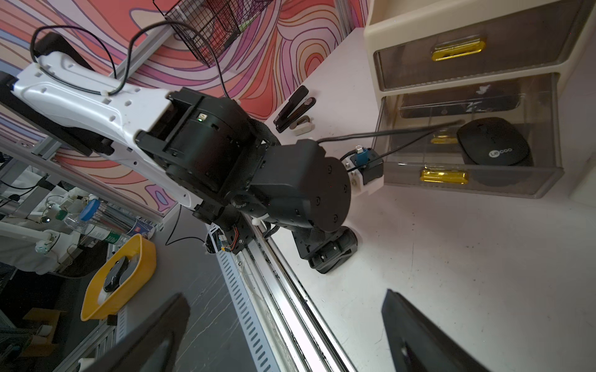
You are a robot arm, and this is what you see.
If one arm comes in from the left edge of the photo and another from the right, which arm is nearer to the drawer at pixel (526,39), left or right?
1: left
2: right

2

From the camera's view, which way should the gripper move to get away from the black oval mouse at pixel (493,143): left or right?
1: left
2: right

1

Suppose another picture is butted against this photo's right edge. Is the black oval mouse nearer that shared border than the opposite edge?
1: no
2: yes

2

